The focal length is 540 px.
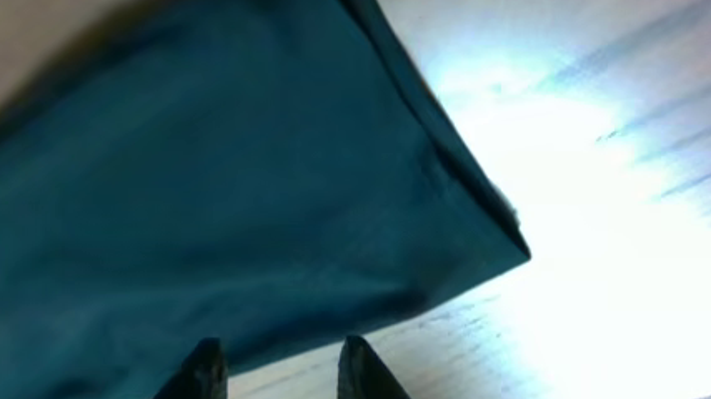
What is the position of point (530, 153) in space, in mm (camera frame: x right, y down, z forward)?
(49, -13, 162)

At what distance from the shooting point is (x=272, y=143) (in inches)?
6.41

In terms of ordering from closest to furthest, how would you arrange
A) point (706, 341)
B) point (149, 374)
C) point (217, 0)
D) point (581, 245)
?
point (217, 0) → point (581, 245) → point (706, 341) → point (149, 374)

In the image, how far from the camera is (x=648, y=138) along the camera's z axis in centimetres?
15.8

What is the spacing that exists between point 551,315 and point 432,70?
0.102 meters

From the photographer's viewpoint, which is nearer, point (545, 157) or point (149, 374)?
point (545, 157)

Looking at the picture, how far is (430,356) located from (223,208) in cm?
10.0

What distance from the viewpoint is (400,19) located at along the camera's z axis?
5.55 inches

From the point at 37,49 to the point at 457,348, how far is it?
179 mm

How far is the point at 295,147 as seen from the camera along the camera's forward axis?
0.163 meters

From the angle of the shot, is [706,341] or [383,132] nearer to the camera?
[383,132]

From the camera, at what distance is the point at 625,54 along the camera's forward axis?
14.5 centimetres

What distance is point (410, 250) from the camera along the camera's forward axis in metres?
0.185

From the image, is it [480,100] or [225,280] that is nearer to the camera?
[480,100]

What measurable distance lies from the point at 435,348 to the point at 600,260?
68 mm

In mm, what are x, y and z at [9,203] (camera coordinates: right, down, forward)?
(-127, 2, 183)

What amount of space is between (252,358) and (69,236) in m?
0.089

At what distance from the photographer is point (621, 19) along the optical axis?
0.140 metres

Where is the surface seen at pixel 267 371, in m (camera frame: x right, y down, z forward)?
(-0.038, 0.074, 0.230)

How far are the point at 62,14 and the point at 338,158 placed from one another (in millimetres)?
90

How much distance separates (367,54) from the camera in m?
0.145

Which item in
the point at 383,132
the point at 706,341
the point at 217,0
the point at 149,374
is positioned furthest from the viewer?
the point at 149,374

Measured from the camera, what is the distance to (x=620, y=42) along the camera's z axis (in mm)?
143
